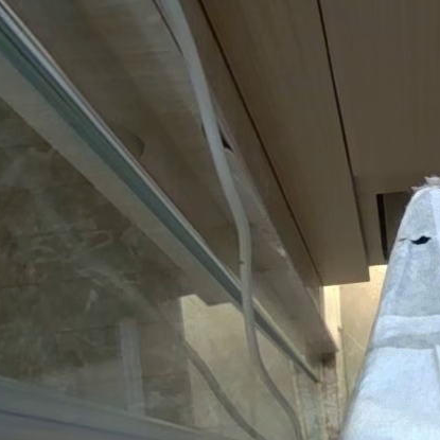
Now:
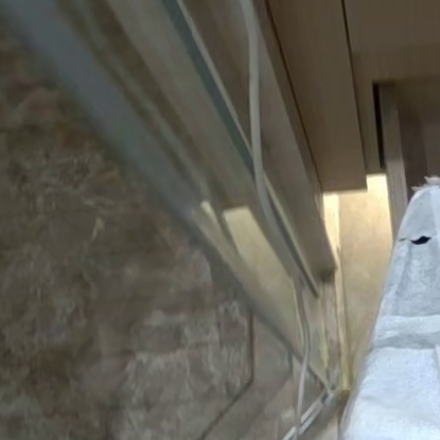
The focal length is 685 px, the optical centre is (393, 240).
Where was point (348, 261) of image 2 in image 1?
[349, 339]
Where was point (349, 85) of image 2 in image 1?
[355, 200]
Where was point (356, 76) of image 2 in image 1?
[363, 189]
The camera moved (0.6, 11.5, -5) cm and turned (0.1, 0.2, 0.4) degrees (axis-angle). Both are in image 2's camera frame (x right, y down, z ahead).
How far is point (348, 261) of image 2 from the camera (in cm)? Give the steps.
In image 1: (349, 339)
Lens distortion: small
Corrected for the turn = (349, 339) rotated by (-0.1, -0.2, -0.4) degrees = (347, 341)
Disparity in y = 341 - 261 = 80 px
Pixels from centre = 341 - 240 = 101 px
Depth = (focal length * move down - pixels from centre * move ahead) / disparity = (685 * 11.5 - 101 * (-5)) / 80 = (7877.5 - (-505)) / 80 = 8382.5 / 80 = 104.8 cm
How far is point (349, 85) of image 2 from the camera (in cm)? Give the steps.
In image 1: (355, 200)
Lens distortion: small
Corrected for the turn = (355, 200) rotated by (-0.1, -0.2, -0.4) degrees = (352, 201)
Disparity in y = 201 - 85 = 116 px
Pixels from centre = 201 - 240 = -39 px
Depth = (focal length * move down - pixels from centre * move ahead) / disparity = (685 * 11.5 - (-39) * (-5)) / 116 = (7877.5 - 195) / 116 = 7682.5 / 116 = 66.2 cm
